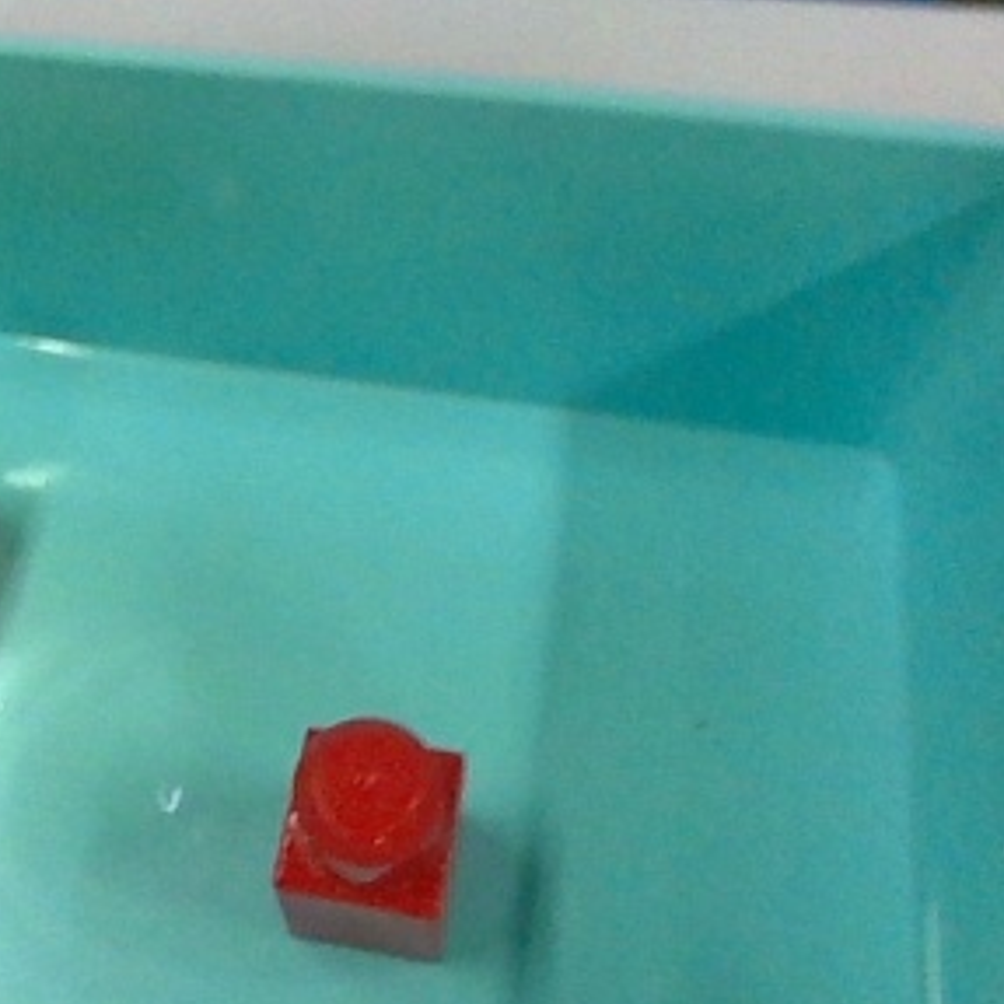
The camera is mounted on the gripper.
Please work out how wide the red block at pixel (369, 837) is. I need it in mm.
31 mm
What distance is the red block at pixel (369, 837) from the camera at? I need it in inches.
9.4 in
